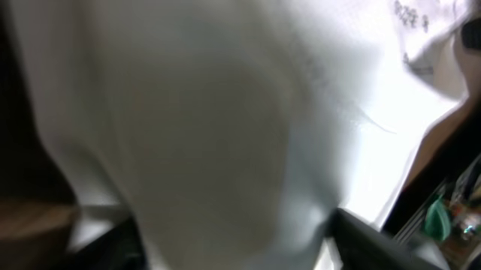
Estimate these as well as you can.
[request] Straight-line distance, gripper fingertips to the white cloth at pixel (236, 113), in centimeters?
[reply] About 4.2 centimeters.
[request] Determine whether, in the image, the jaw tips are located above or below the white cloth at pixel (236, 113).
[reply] Below.
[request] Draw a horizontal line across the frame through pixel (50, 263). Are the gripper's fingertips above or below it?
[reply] Above.
